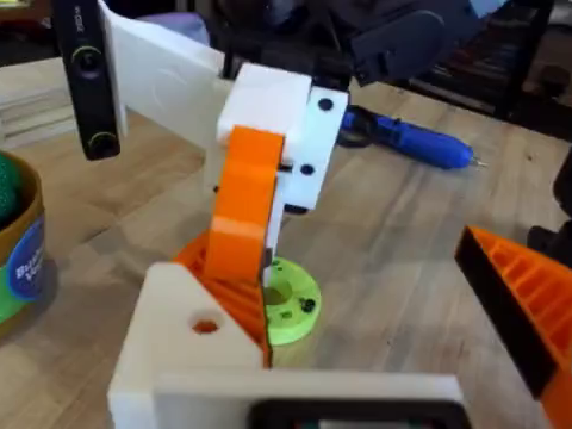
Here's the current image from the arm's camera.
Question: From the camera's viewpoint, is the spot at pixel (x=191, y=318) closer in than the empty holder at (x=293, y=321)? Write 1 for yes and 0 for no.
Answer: 1

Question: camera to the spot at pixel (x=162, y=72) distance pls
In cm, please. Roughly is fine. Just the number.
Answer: 25

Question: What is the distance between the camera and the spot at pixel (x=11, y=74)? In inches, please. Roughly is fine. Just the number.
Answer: 22

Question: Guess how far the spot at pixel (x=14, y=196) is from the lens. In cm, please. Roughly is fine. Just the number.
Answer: 31

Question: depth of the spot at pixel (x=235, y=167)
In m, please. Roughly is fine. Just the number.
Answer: 0.15

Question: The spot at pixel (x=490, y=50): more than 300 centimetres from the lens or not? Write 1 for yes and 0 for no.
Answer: 0

